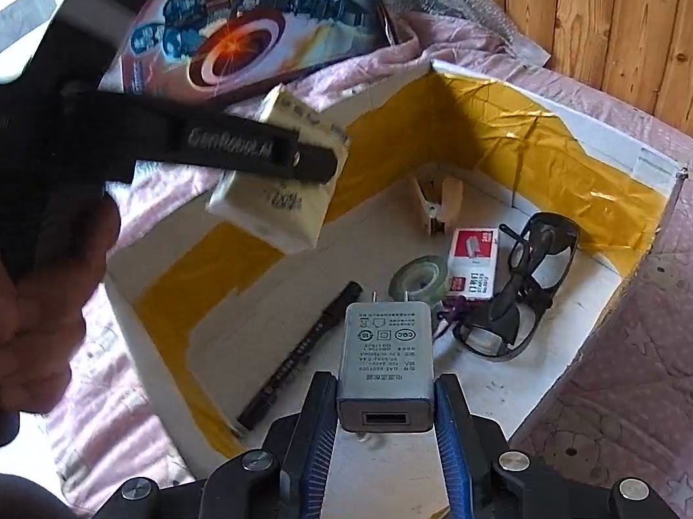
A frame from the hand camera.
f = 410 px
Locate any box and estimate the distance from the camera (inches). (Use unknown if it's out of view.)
(x=641, y=176), 9 inches
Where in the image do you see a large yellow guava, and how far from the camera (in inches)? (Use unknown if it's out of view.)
unknown
